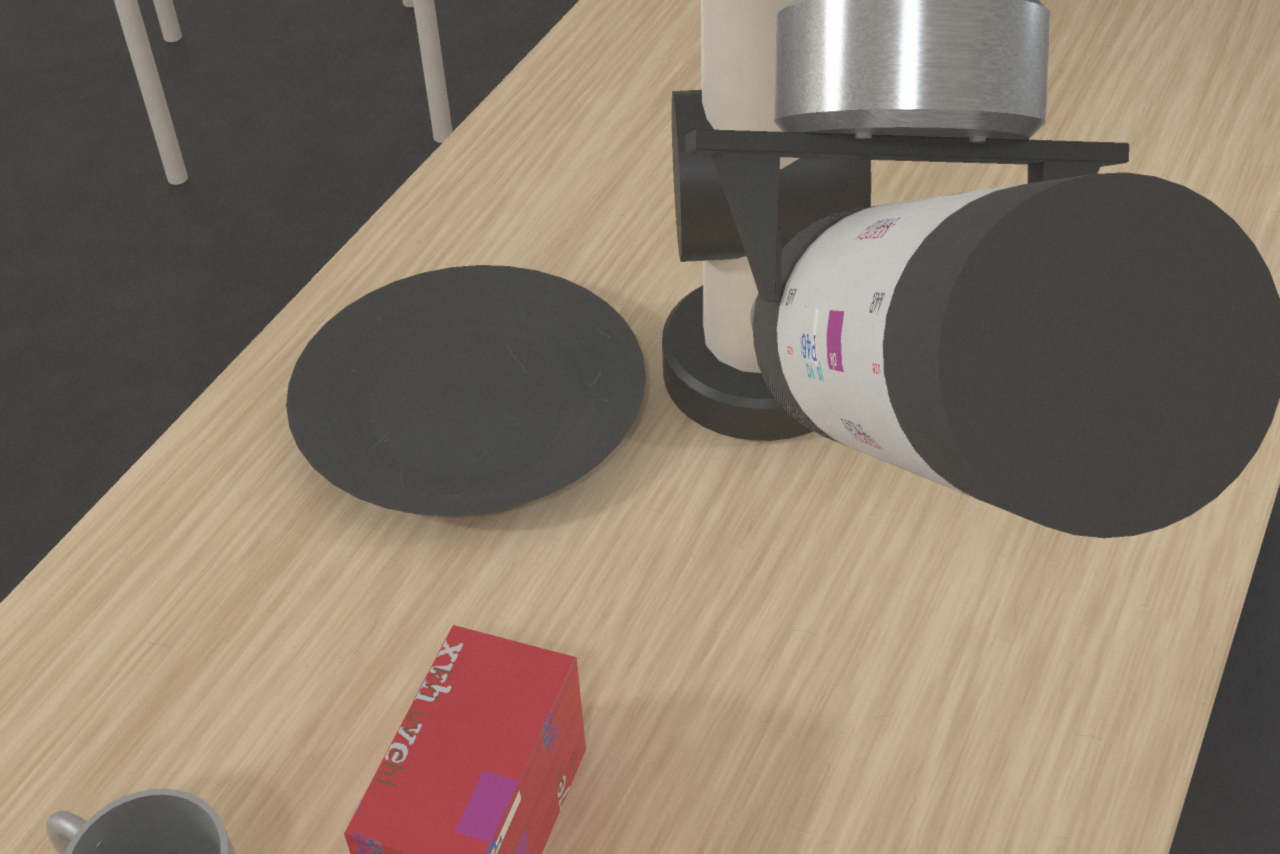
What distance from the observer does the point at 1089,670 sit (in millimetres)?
839

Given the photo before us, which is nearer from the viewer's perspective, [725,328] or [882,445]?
[882,445]

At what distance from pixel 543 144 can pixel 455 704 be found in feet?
1.805

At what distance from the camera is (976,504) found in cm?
92.2

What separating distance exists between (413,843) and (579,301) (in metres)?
0.428

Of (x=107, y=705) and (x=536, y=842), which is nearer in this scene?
(x=536, y=842)

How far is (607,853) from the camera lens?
2.541 ft

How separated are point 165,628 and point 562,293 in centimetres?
32.6

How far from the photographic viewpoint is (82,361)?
6.650 ft

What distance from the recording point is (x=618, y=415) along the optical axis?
95.7 cm

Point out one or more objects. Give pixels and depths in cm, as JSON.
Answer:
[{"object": "plate", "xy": [466, 390], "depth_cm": 99.5}]

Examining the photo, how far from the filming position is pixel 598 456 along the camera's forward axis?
93.0cm

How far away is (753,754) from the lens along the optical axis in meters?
0.811

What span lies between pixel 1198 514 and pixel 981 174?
1.078ft

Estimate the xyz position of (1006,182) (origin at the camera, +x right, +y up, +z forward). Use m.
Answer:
(0.257, 0.171, 1.129)

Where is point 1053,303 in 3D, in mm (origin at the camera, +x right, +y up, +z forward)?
(85, 25, 332)

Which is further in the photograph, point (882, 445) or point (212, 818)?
point (212, 818)

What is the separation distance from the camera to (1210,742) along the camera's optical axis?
1.586m
